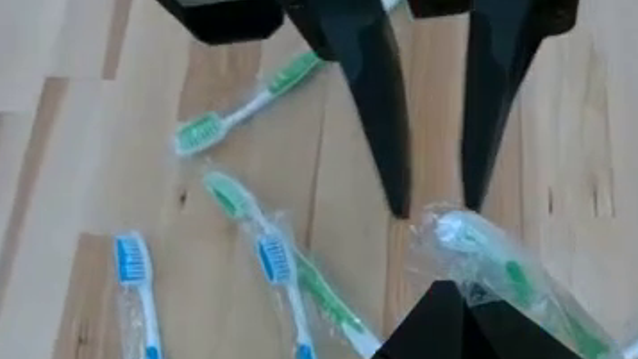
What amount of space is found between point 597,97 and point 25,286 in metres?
0.353

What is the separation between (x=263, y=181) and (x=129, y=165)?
81 millimetres

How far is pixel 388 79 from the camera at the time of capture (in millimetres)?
158

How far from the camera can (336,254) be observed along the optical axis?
330mm

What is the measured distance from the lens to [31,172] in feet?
1.218

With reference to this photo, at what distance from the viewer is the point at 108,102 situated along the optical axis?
1.251 feet

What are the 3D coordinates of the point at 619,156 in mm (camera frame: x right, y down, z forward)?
(180, -14, 327)

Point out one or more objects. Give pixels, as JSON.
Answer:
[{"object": "wrapped green toothbrush", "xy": [503, 279]}]

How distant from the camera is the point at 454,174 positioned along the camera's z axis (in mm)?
337

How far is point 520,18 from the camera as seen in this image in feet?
0.486

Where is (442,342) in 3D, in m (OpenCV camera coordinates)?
(0.017, 0.022, 0.076)

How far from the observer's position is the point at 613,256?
12.12 inches

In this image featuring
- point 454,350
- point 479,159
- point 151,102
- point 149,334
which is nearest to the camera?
point 454,350

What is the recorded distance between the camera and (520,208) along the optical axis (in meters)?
0.325

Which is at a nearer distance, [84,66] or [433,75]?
[433,75]

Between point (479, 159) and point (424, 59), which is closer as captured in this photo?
point (479, 159)

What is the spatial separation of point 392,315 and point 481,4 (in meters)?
0.203

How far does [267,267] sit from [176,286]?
56mm
